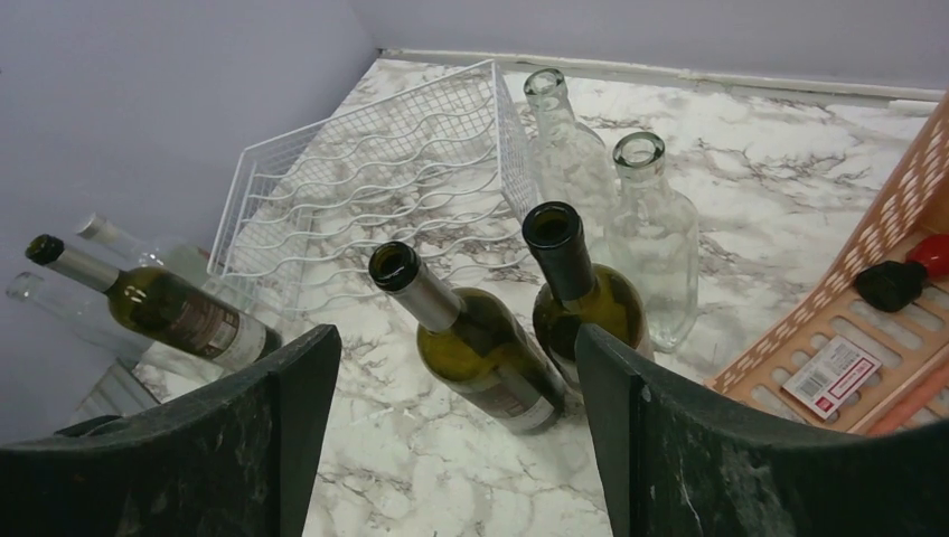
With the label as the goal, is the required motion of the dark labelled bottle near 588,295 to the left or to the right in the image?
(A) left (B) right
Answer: (B)
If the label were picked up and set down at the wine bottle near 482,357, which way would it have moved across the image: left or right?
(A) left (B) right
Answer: (A)
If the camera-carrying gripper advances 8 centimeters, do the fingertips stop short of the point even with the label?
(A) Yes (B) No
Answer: (A)
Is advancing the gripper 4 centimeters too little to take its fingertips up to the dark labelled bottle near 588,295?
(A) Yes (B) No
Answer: (A)
